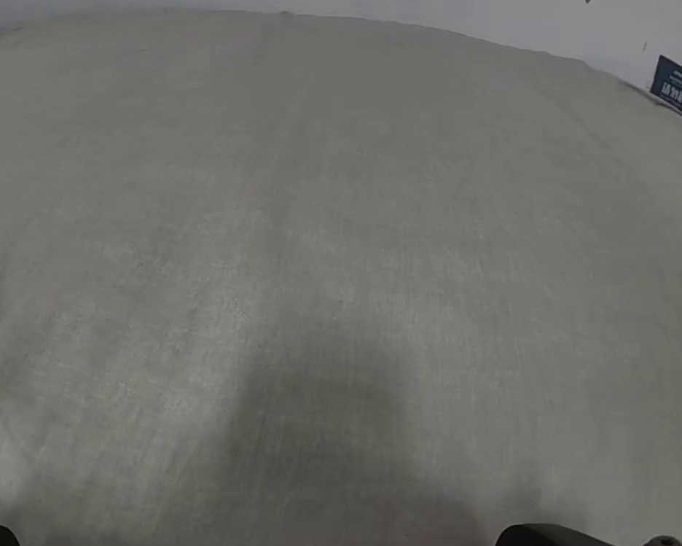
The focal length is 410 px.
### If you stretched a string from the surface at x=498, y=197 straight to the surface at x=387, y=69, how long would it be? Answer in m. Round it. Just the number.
0.21

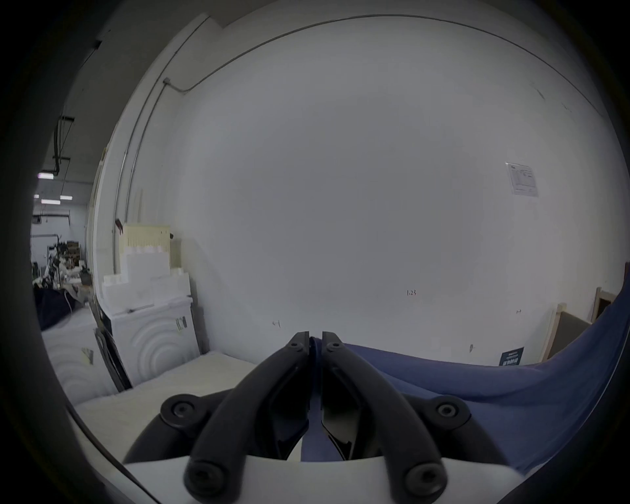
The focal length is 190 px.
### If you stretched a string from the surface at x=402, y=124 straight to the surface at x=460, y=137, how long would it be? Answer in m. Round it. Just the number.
0.29

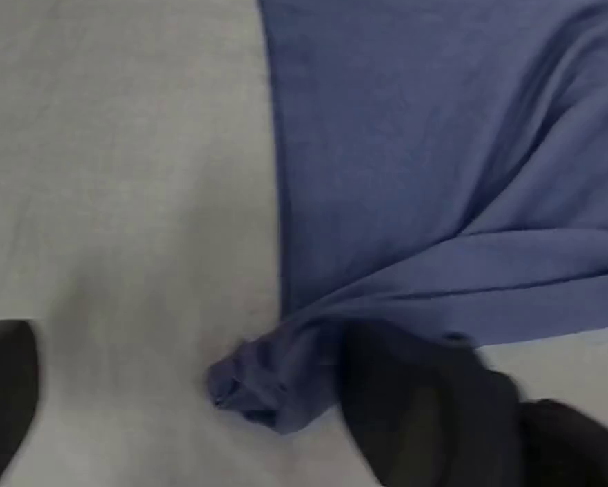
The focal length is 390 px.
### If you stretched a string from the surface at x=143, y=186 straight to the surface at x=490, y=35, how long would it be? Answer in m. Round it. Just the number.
0.26

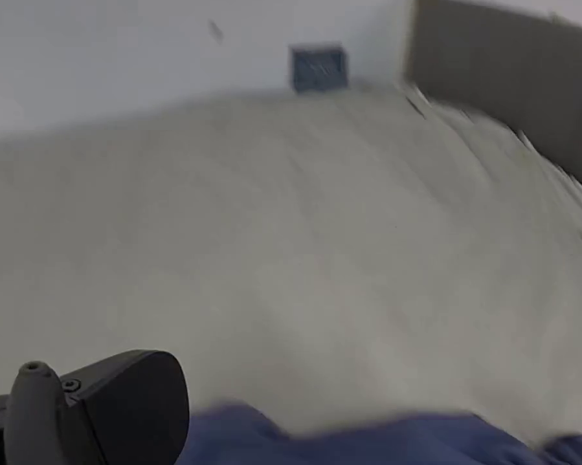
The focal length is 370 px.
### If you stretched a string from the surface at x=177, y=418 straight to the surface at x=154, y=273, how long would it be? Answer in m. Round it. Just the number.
0.38

